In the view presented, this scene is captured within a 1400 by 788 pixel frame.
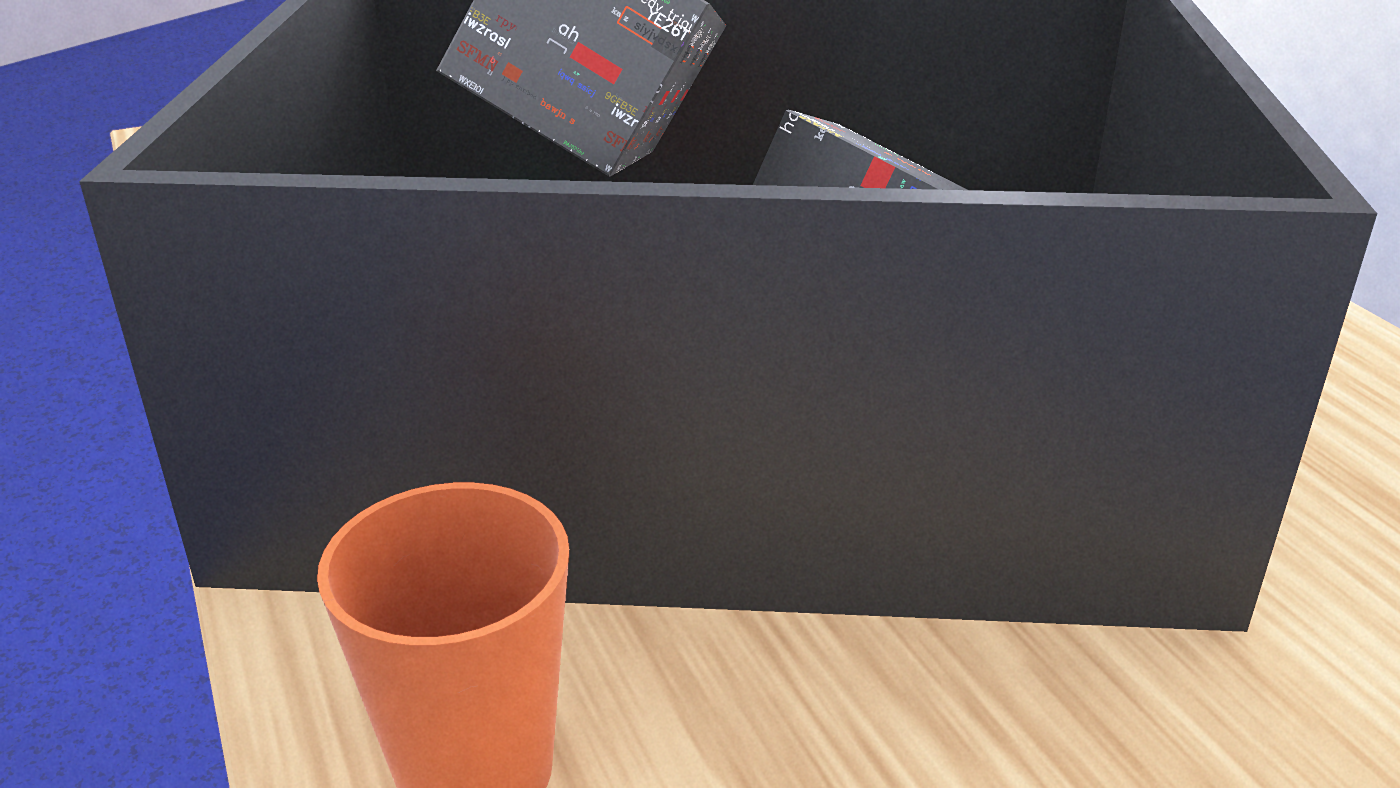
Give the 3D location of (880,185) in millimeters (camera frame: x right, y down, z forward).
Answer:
(71, -82, 505)

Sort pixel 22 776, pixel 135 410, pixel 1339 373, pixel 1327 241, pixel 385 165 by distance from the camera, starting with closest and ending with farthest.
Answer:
pixel 1327 241, pixel 1339 373, pixel 385 165, pixel 22 776, pixel 135 410

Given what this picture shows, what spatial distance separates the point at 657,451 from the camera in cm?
45.2

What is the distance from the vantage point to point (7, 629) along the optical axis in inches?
67.27

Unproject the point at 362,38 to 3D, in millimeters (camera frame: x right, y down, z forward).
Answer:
(-170, -179, 649)

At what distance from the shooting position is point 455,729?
37.0cm

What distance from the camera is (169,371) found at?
17.57 inches

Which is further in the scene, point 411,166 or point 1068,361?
point 411,166

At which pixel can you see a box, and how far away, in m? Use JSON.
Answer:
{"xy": [585, 68], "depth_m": 0.480}

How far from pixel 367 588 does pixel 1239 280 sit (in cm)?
28.6

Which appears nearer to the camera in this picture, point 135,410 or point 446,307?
point 446,307

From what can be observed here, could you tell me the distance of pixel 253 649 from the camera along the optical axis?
18.62 inches

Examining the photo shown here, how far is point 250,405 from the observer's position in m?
0.452

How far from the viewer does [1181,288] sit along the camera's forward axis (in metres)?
0.404

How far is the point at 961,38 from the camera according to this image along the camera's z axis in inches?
25.84

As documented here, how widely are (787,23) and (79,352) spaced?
200.8cm

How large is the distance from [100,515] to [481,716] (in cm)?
175.0

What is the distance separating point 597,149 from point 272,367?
0.143 metres
